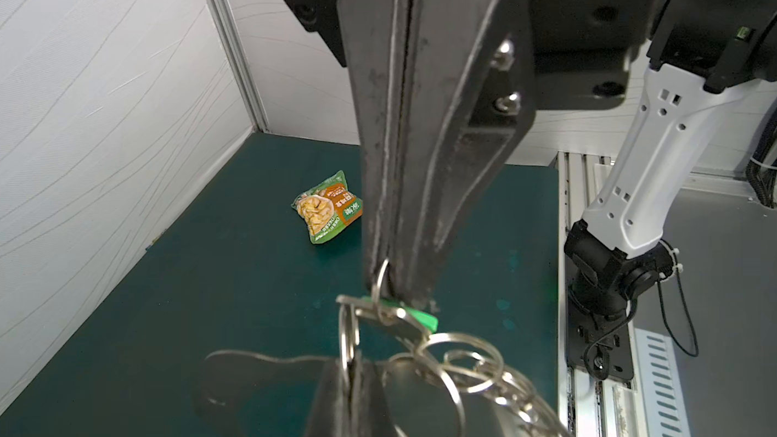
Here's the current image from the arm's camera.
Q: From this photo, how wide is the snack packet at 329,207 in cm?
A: 10.0 cm
